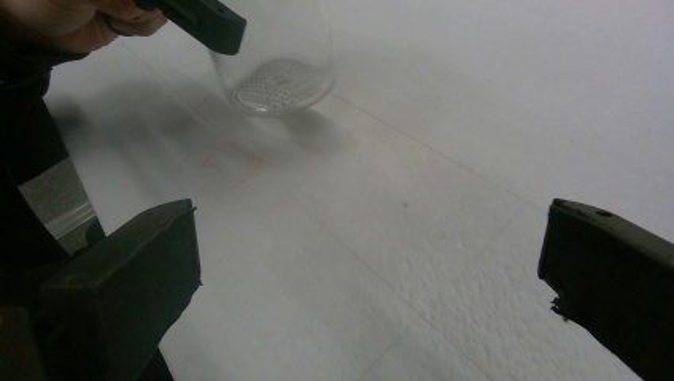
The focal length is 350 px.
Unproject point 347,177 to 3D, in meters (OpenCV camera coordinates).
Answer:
(0.007, -0.009, 0.237)

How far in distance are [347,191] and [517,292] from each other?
11.3 cm

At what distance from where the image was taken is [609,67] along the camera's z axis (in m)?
0.267

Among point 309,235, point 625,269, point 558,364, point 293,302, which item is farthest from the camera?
point 309,235

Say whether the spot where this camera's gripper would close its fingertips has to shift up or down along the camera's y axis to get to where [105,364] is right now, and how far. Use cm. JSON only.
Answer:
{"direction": "down", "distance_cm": 2.2}

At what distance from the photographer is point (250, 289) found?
0.195 meters

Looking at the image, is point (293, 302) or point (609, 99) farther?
point (609, 99)

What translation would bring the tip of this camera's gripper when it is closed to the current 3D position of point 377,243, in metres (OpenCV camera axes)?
(0.015, 0.025, 0.089)

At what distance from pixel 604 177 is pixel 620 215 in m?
0.028

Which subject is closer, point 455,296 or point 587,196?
point 455,296

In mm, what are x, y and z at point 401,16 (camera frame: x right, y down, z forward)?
(70, -186, 369)

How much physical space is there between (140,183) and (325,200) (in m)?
0.148

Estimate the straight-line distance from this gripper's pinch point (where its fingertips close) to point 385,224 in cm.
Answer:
9.9

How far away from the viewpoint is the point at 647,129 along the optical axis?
0.223 m

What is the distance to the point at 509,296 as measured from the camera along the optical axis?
0.562ft

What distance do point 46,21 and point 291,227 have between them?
197 mm

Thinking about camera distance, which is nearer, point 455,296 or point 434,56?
point 455,296

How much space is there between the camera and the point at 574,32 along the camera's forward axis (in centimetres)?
30.3

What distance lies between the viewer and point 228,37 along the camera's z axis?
0.539 feet

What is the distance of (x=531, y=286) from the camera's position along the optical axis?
17.3 cm

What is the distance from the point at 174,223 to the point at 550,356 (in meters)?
0.166

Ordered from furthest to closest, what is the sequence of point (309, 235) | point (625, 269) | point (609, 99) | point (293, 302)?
point (609, 99) > point (309, 235) > point (293, 302) > point (625, 269)

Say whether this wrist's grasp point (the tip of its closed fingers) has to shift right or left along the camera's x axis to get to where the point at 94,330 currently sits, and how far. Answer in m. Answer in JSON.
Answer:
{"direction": "left", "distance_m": 0.048}

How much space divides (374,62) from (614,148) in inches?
7.74

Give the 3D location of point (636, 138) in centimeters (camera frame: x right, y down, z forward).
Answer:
(19.2, -3.3, 21.9)

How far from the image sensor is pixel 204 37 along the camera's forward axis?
0.542 feet

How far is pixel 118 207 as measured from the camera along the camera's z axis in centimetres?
25.1
